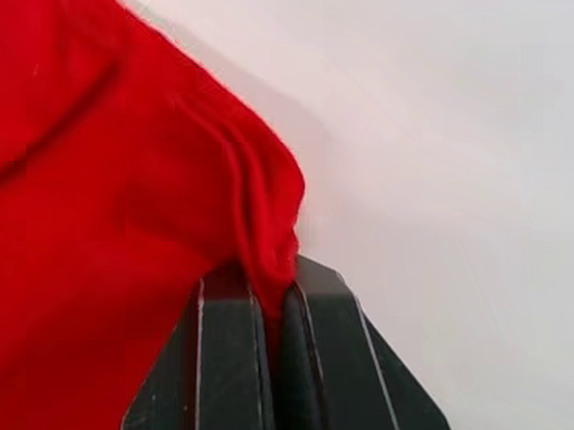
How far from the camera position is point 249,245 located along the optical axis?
89 millimetres

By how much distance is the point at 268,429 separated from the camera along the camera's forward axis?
0.060m

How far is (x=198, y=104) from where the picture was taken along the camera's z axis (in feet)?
0.350

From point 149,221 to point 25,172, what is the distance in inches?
1.11

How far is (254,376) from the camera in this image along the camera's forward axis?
0.210ft

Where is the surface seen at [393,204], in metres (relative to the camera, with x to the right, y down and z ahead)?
(0.018, -0.002, 0.107)

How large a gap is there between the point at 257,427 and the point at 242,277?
24mm

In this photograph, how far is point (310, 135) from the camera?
0.354ft

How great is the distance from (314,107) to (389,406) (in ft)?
0.201

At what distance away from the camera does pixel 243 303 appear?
7.2 centimetres

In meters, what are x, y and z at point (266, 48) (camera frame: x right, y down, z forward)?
(-0.004, -0.031, 0.115)

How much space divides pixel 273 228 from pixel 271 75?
0.107 ft

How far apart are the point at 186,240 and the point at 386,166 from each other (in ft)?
0.123

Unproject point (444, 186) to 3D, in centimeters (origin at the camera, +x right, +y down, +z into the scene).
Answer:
(2.8, -0.5, 11.1)

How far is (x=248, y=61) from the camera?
4.43 inches

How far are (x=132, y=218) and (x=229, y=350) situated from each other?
4.4 centimetres

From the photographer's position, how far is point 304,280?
77mm

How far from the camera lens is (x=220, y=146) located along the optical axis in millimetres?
102
